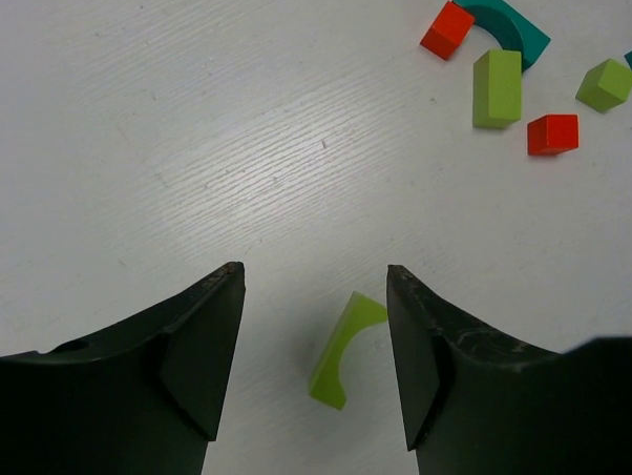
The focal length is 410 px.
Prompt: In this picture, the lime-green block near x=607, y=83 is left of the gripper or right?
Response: Right, that's it.

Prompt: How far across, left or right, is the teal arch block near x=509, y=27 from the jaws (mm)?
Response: Should be 137 mm right.

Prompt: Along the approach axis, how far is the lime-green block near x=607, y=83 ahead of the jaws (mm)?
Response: Roughly 191 mm.

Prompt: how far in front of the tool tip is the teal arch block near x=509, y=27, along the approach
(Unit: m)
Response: 0.223 m from the fingertips.

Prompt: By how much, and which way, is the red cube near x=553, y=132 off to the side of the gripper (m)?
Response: Best guess: 0.167 m right.

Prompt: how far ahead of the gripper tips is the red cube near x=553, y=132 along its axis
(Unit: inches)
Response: 6.2 in from the fingertips.

